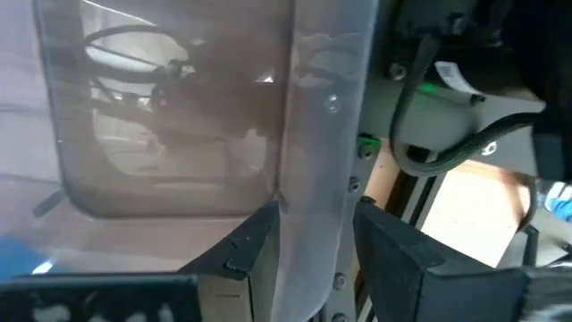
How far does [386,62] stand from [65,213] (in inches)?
7.65

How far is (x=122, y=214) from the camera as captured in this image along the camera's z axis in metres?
0.17

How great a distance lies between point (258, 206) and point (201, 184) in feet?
0.12

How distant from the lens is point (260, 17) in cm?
15.0

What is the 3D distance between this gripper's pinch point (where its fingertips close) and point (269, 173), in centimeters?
7.4

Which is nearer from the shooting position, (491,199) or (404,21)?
(404,21)

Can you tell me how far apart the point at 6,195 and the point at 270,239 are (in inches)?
6.49

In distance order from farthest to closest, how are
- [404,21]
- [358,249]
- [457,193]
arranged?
1. [457,193]
2. [404,21]
3. [358,249]

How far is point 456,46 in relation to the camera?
0.351ft

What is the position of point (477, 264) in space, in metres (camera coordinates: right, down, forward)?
(0.041, 0.022, 0.063)

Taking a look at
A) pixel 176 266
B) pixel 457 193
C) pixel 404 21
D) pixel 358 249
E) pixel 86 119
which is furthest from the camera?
pixel 457 193

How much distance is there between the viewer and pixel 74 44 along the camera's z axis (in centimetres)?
13.7

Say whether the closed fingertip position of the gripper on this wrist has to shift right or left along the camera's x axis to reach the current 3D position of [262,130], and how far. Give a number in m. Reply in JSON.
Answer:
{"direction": "left", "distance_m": 0.027}

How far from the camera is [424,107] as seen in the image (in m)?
0.16

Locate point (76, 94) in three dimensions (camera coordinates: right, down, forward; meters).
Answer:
(-0.108, -0.034, 0.144)

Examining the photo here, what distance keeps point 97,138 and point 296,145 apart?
10.6 centimetres

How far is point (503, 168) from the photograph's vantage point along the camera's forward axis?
21.3 centimetres

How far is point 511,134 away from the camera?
18.2cm

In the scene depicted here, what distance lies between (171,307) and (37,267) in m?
0.20

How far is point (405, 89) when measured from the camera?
14.9 cm

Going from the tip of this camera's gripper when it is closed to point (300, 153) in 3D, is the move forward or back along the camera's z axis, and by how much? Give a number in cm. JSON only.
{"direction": "forward", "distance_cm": 5.3}

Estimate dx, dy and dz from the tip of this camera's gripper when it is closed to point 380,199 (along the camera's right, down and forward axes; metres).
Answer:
(0.051, 0.007, 0.092)

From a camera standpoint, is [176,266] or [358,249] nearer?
[358,249]

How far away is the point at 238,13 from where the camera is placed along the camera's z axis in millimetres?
147

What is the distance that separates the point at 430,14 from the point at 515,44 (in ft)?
0.11

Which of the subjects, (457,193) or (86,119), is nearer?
(86,119)

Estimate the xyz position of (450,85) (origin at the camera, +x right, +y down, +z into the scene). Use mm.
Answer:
(73, -35, 134)
